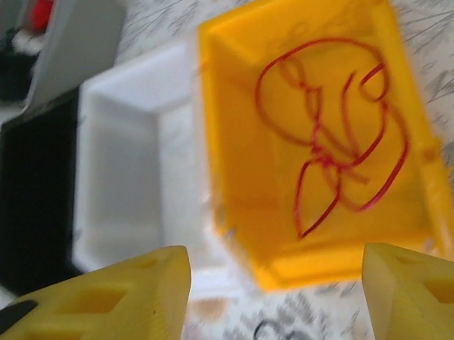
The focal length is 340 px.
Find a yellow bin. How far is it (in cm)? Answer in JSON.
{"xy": [266, 205], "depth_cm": 23.2}
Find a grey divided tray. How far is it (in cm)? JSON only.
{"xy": [82, 36], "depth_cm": 35.7}
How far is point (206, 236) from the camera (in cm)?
19.6
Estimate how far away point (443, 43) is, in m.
0.24
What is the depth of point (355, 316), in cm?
22.2
